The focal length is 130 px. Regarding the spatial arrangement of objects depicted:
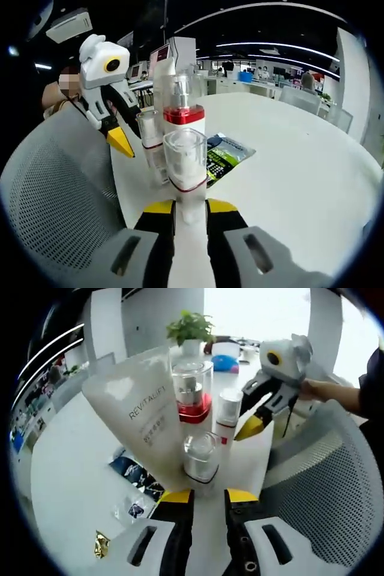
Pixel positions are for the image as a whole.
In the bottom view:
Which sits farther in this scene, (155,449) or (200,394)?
(200,394)

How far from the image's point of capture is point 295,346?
0.355ft

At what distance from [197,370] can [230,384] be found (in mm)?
378

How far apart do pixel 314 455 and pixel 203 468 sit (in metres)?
0.18

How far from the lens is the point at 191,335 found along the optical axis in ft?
2.08

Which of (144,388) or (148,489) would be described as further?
(148,489)

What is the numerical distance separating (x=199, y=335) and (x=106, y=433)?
795 millimetres

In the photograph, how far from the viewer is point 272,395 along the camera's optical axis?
18.0 cm

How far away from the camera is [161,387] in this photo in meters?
0.07

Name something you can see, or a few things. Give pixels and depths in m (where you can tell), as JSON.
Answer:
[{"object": "small gold packet", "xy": [100, 549]}, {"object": "white tube", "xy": [144, 414], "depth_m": 0.063}, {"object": "red-collared pump bottle", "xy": [192, 390], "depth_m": 0.099}, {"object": "white table", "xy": [66, 468]}, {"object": "potted plant", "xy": [191, 330], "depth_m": 0.605}, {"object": "grey mesh chair", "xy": [318, 468]}]

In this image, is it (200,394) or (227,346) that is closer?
(200,394)

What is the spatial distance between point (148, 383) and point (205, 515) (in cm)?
17.5

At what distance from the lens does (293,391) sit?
15.2 centimetres

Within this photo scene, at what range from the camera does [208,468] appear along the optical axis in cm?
9.8

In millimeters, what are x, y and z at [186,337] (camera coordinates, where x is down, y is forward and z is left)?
(-645, 640, 123)

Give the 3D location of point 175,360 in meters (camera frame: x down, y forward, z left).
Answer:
(-0.469, 0.684, 0.185)

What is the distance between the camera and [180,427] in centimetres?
10.2

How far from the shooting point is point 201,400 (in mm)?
110
